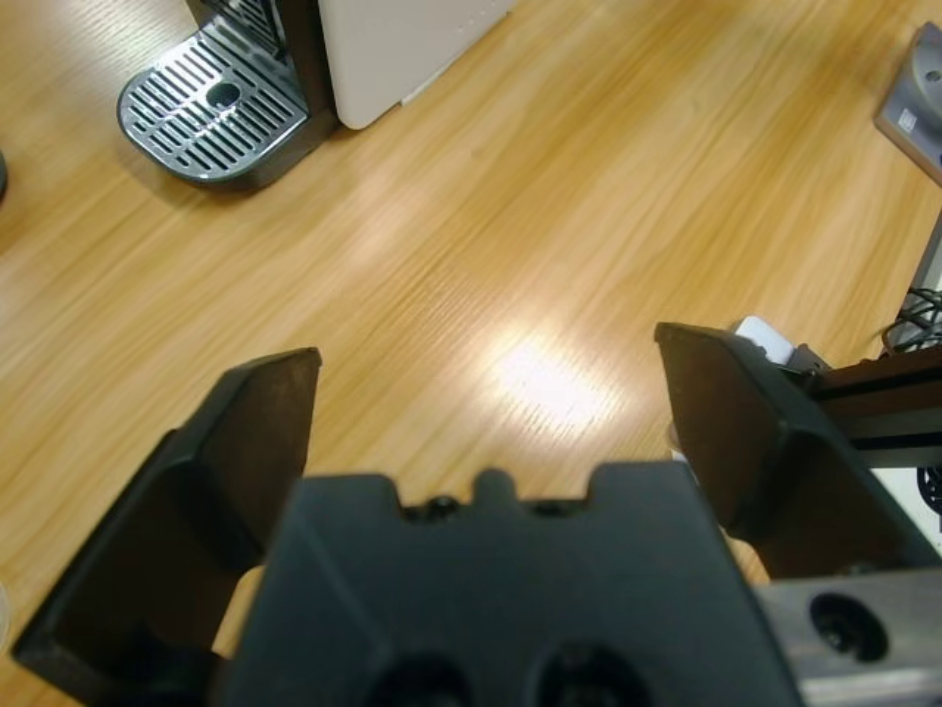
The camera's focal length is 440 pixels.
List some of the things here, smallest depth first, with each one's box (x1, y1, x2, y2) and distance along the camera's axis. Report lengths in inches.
1. gray metal device: [118, 0, 337, 189]; 9.4 in
2. white coffee machine: [118, 0, 512, 189]; 9.6 in
3. white plastic object: [734, 315, 795, 365]; 11.5 in
4. gray metal device: [874, 24, 942, 186]; 14.6 in

